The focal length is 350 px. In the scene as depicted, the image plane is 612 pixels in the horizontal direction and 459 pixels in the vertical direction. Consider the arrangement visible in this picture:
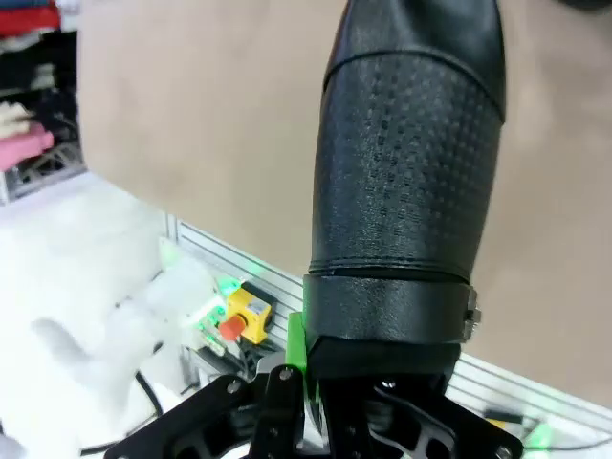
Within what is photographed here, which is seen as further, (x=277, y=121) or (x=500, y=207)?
(x=277, y=121)

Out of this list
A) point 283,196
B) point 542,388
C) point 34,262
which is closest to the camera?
point 283,196

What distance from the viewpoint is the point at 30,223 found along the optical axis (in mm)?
1181

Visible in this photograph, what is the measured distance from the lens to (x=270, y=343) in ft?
2.222

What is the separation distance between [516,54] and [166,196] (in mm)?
430

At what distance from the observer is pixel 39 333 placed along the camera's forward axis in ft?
1.503

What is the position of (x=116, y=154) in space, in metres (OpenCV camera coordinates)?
(-0.300, -0.127, 0.481)

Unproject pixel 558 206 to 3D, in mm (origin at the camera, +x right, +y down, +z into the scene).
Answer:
(186, -21, 208)

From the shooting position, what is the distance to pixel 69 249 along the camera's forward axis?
1391 mm

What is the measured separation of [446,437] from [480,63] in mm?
121

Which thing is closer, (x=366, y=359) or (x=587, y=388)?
(x=366, y=359)

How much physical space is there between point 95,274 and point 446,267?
6.068ft

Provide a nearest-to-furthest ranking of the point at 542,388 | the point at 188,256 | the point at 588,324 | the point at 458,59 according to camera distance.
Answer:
the point at 458,59, the point at 588,324, the point at 542,388, the point at 188,256

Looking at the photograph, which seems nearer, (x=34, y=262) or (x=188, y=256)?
(x=188, y=256)

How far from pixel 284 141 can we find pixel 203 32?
0.503ft

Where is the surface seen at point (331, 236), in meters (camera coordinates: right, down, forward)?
(0.008, 0.001, 0.113)

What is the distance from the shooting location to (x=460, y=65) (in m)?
0.099

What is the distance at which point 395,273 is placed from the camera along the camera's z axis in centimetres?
10.2

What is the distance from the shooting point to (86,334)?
154.3 centimetres

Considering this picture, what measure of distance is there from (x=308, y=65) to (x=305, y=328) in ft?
0.765

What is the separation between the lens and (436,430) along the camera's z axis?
8.1 cm

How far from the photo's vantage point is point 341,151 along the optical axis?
110mm

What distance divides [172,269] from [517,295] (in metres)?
0.609
